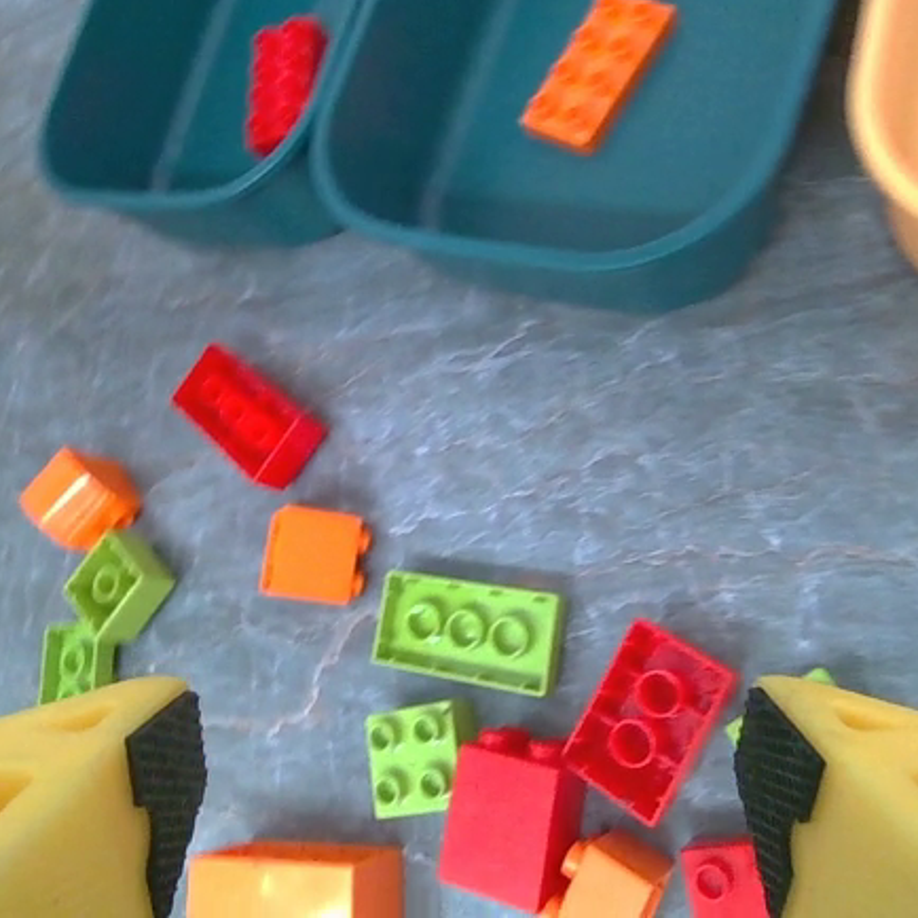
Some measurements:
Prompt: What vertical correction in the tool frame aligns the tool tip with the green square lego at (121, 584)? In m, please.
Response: down 0.141

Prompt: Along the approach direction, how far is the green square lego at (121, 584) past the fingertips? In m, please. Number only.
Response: 0.201

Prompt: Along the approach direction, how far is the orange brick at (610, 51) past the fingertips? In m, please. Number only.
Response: 0.273

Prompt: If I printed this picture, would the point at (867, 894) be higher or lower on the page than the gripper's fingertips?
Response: Lower.

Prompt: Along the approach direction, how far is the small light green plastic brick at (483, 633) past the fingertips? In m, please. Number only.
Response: 0.145

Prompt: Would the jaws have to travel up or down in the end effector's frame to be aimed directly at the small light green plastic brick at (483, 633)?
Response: down

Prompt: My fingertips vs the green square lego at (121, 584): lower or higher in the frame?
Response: Lower.

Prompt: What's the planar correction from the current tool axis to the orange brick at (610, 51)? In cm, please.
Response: right 5.5 and up 5.6

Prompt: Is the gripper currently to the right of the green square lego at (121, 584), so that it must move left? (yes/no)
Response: Yes.

